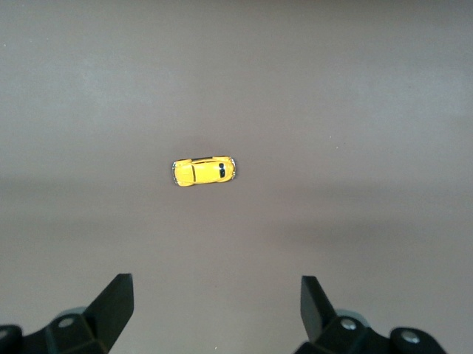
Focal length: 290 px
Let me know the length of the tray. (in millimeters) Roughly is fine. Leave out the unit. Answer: no tray visible
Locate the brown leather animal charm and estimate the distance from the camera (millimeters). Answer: not found
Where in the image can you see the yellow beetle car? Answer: x=204, y=172
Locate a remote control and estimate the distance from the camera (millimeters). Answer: can't see any remote control
